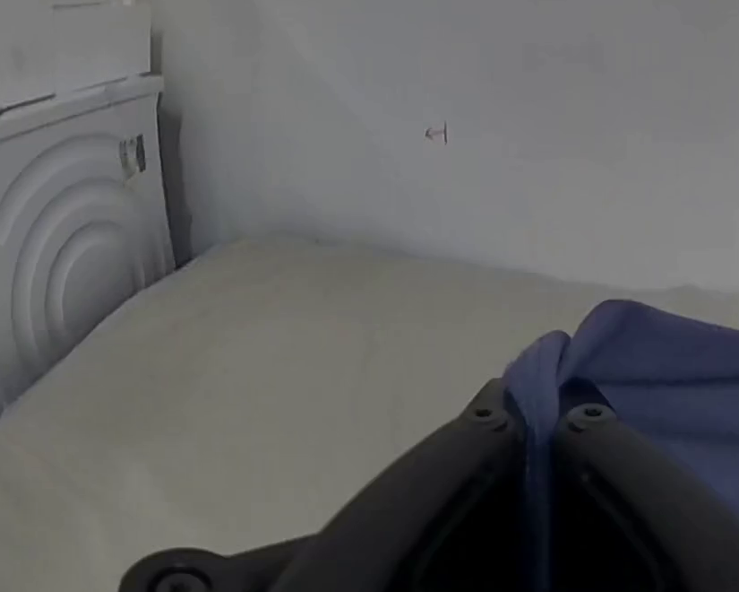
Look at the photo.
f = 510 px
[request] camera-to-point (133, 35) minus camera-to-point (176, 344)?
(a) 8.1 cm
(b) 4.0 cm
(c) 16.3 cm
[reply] c
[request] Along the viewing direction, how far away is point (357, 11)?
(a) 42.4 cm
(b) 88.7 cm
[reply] b
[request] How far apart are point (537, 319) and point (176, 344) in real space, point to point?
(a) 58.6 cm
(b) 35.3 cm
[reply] a
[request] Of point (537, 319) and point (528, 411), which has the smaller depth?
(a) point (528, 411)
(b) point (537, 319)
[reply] a
